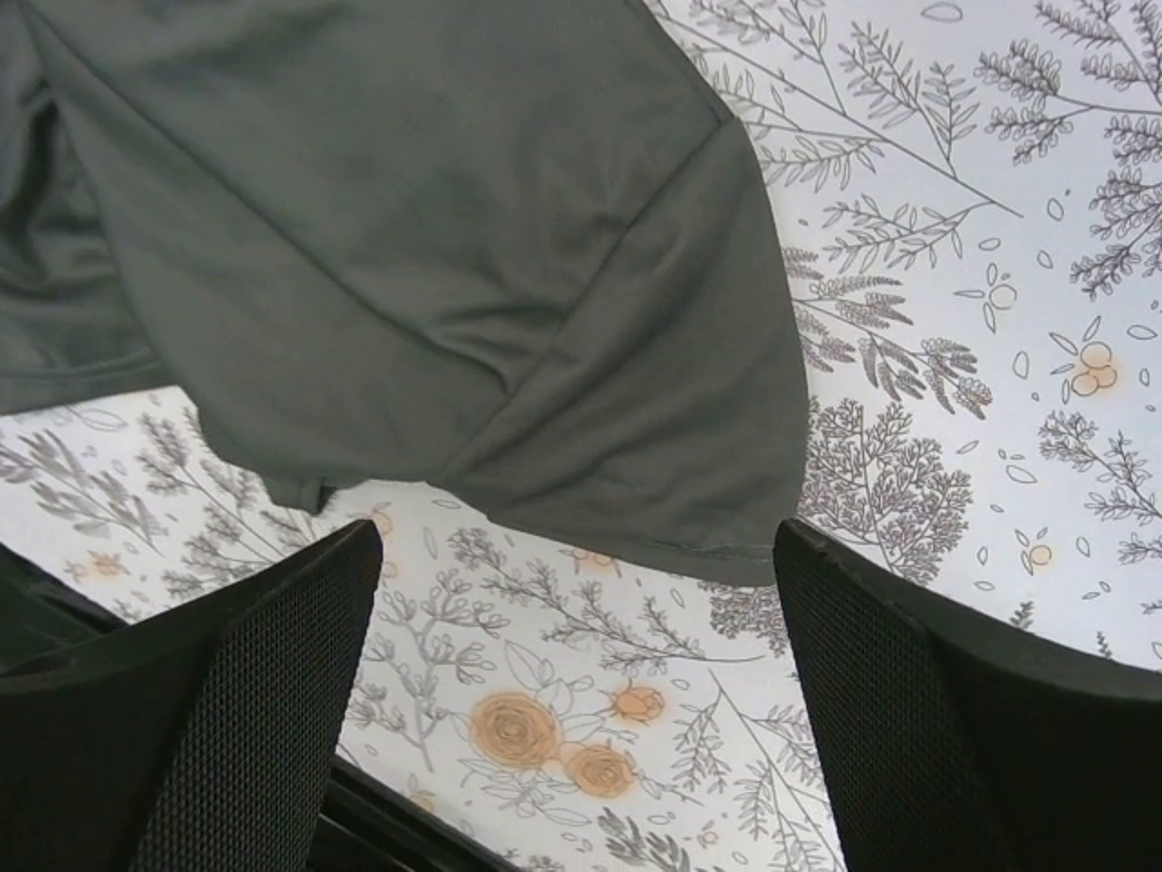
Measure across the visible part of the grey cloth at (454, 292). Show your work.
Physical span ≈ 24.2 cm
Endpoints: (102, 292), (787, 292)
Span in pixels = 787 - 102 = 685 px
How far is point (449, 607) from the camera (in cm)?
29.2
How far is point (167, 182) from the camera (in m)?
0.234
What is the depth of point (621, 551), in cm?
26.5
